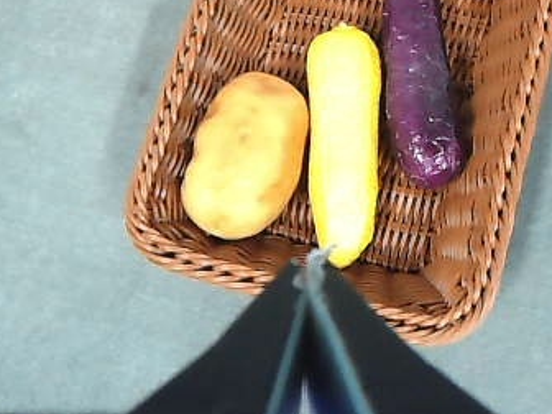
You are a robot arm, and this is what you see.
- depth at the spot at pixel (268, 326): 10.3 cm
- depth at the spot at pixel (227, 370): 9.2 cm
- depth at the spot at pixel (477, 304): 35.9 cm
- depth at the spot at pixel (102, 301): 45.0 cm
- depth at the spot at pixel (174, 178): 40.1 cm
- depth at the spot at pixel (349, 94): 39.6 cm
